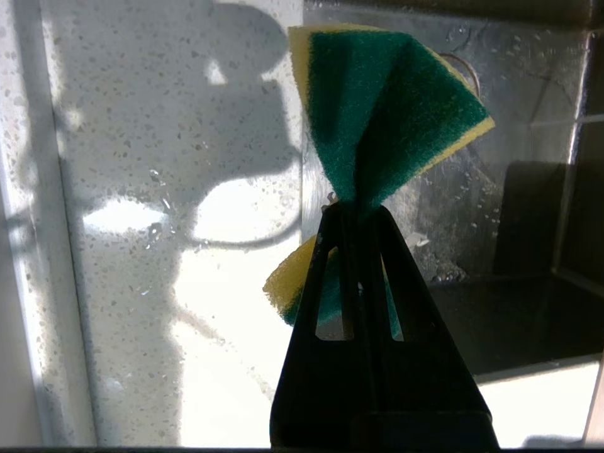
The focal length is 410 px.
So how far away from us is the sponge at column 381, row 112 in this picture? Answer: roughly 11.7 centimeters
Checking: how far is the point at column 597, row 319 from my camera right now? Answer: roughly 48.7 centimeters
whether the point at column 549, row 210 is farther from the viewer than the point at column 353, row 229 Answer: yes
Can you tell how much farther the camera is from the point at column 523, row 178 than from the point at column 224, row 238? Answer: roughly 28.9 centimeters
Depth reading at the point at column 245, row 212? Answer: roughly 28.7 centimeters
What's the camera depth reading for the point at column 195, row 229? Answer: roughly 28.2 centimeters
